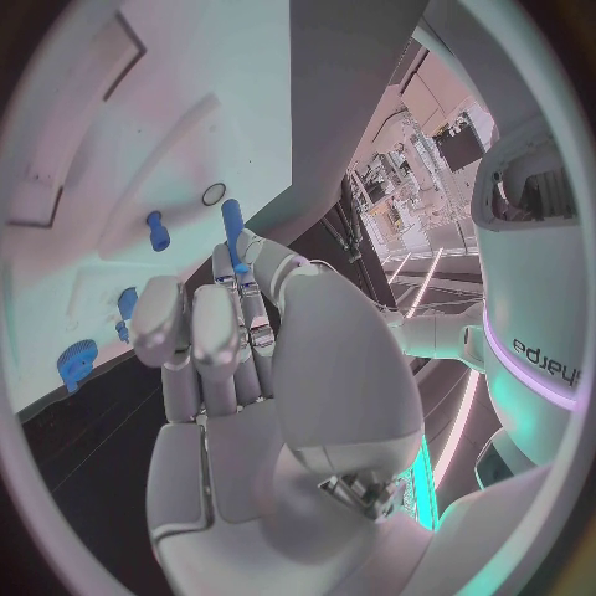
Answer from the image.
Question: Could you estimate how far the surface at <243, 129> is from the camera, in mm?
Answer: Somewhere near 89 mm.

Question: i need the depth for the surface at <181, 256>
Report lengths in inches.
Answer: Roughly 6.2 in from the viewpoint.

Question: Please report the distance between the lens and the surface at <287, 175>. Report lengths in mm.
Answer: The surface at <287, 175> sits about 185 mm away.

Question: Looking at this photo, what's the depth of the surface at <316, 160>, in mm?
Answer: 195 mm.

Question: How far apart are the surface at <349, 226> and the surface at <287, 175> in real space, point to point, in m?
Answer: ~0.521 m

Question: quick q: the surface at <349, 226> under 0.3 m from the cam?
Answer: No.

